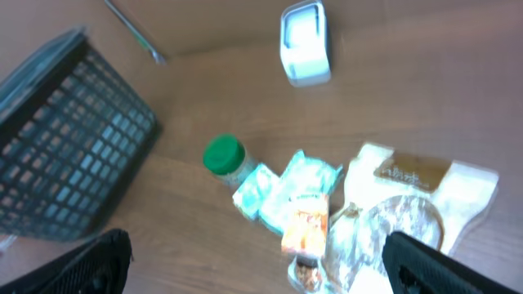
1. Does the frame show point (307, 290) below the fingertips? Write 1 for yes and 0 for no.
1
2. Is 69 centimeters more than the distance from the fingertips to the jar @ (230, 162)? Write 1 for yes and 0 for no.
1
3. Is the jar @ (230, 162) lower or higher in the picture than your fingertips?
higher
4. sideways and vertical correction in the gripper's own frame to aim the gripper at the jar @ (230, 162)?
left by 4.6 centimeters, then down by 11.6 centimeters
